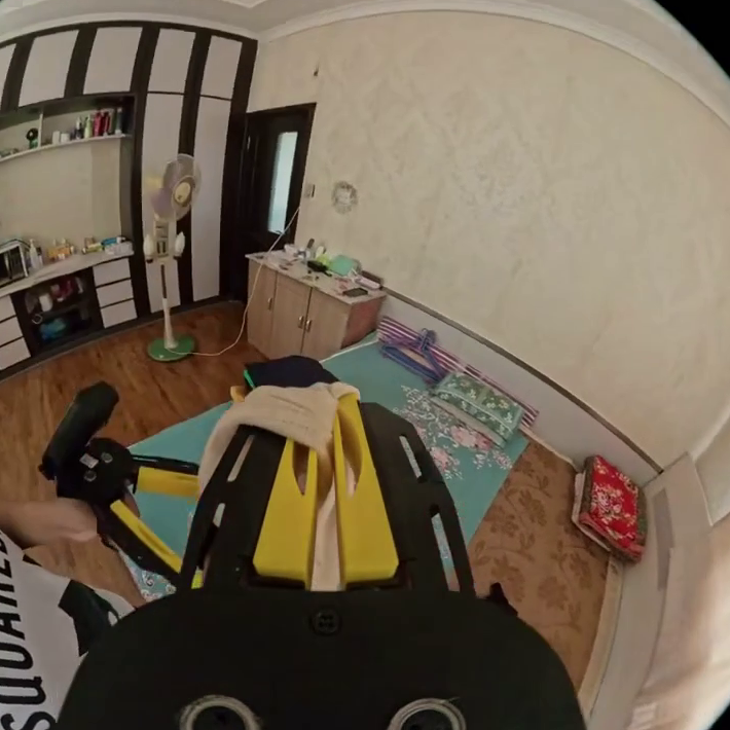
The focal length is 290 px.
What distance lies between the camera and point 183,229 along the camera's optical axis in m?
2.436

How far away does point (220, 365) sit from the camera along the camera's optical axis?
2.271 meters

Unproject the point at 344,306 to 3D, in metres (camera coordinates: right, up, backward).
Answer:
(-0.121, 0.364, -1.796)

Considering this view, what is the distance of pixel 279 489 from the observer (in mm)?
71

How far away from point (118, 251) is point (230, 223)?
1.241 metres

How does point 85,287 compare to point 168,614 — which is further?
point 85,287

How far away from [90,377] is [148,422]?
0.841m

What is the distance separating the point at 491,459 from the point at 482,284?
103.2 centimetres

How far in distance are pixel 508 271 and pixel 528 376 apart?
62.4 centimetres

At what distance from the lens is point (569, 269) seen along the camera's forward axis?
4.475 feet

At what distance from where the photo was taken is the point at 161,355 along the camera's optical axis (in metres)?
2.119

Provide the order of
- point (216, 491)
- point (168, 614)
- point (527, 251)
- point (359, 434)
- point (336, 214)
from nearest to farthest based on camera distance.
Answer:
point (168, 614)
point (216, 491)
point (359, 434)
point (527, 251)
point (336, 214)

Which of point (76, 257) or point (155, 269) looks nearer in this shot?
point (76, 257)

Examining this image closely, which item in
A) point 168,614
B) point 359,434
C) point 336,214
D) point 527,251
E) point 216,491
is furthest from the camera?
point 336,214

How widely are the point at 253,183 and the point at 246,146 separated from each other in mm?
426

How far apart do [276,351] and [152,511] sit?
5.839 feet

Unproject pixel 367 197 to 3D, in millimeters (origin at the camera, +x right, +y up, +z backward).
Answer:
(51, 1249, -1994)

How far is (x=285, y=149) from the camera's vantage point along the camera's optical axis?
2.305m

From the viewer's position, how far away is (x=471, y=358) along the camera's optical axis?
6.073 feet

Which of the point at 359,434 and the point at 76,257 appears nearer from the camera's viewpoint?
the point at 359,434

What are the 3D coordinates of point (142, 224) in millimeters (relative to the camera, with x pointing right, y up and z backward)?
(-2079, 1443, -2096)

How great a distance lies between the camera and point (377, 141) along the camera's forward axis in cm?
176.9

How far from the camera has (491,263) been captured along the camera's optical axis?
1.642 metres
